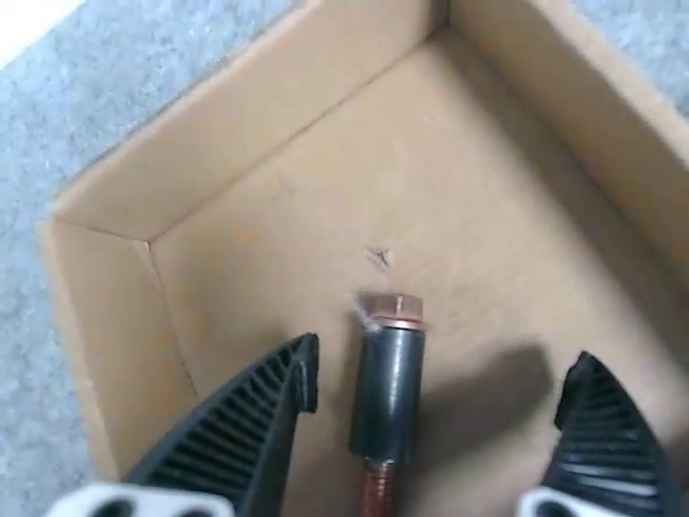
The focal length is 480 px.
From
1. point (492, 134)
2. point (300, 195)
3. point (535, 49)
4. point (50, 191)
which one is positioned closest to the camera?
point (535, 49)

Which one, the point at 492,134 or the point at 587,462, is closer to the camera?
the point at 587,462

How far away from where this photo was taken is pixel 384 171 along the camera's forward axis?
0.163 metres

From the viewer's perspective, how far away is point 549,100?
0.444 ft

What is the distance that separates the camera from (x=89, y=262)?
159 mm

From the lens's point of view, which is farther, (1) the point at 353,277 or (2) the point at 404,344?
(1) the point at 353,277

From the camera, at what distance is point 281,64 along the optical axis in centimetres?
14.9

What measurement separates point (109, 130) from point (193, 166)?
80 mm

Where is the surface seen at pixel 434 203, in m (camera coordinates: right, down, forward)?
(0.025, -0.018, 0.154)

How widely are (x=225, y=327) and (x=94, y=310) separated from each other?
0.136ft

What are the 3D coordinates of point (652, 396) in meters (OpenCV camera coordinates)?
(0.074, 0.034, 0.122)

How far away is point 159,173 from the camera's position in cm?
16.4

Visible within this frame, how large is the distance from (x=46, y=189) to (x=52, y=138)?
0.086 ft

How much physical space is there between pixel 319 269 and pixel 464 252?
0.159 ft

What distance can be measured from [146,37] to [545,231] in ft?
0.649

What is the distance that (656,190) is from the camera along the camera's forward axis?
11.3cm

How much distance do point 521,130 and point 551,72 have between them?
0.077ft

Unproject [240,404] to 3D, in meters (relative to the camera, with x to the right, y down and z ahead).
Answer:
(-0.023, 0.029, 0.097)

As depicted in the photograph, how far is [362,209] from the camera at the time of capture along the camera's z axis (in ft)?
0.534

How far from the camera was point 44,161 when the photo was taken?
0.232m

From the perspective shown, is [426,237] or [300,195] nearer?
[426,237]

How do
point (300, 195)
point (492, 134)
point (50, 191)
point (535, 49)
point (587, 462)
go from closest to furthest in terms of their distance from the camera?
point (587, 462) → point (535, 49) → point (492, 134) → point (300, 195) → point (50, 191)

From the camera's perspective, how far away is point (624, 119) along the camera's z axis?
0.362 feet
